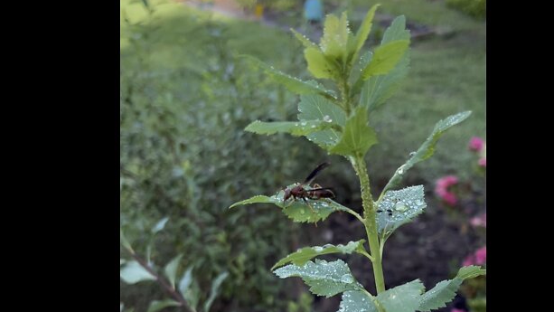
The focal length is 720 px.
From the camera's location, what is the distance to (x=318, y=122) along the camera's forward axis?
1.94 ft

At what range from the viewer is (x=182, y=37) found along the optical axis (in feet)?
16.5

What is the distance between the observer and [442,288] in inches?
25.0

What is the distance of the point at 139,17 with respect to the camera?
6.01 metres

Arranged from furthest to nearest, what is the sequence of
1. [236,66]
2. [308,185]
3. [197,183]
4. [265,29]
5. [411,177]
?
[265,29] > [411,177] > [236,66] > [197,183] > [308,185]

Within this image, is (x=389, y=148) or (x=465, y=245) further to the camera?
(x=389, y=148)

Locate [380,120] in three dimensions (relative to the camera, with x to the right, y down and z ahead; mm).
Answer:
(686, -232, 4745)

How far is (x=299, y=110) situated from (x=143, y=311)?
2.44 m

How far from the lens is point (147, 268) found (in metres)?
1.79

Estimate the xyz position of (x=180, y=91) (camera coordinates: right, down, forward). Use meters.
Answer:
(-0.49, -0.33, 3.73)

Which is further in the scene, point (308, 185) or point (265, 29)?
point (265, 29)

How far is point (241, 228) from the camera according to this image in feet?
9.24

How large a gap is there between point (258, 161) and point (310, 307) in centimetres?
65

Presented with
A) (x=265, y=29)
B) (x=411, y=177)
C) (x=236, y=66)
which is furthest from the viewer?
(x=265, y=29)

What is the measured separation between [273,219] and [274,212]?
0.04 metres

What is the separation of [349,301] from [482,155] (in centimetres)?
280

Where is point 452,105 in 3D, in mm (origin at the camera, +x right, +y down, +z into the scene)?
(1235, -356, 5058)

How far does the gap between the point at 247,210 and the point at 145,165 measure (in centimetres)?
45

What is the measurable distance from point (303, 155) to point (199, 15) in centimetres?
80

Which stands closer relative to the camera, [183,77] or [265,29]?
[183,77]

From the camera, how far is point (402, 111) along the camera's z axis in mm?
4969

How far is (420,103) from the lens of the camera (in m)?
5.13

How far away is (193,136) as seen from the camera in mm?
3109
